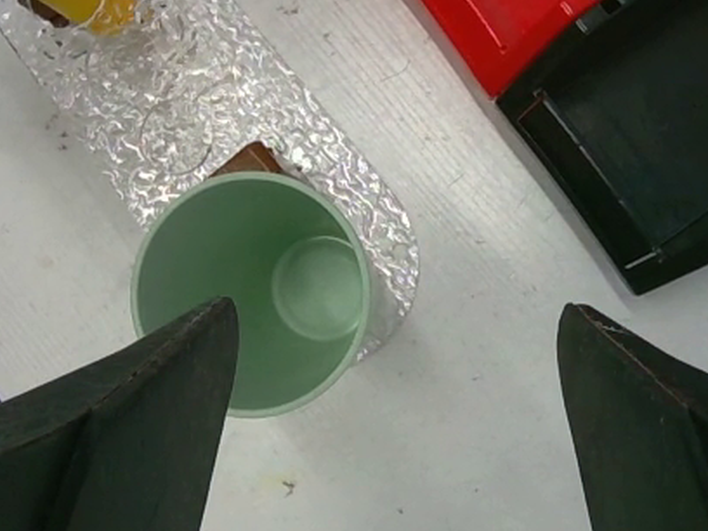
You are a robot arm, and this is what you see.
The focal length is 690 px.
Question: What's the z-distance of the point at column 334, row 517 from the camera? No need to be exact.
Answer: 37 centimeters

Question: how far apart the point at column 476, row 306 and the point at column 351, row 84
No need to be exact.
Answer: 14 centimeters

Question: Find the distance between the point at column 104, row 172 and the point at column 150, row 143. No need to be exact.
Answer: 3 centimeters

Question: Estimate the camera's range to the point at column 104, row 172. No need to be exact.
Answer: 40 centimeters

Question: What's the distance to the point at column 351, row 84 from the camera position? No need to be exact.
Answer: 38 centimeters

Question: Estimate, in the real 3D scene, the distance from the point at column 297, row 316 to the point at column 334, row 517. No need to be exact.
Answer: 11 centimeters

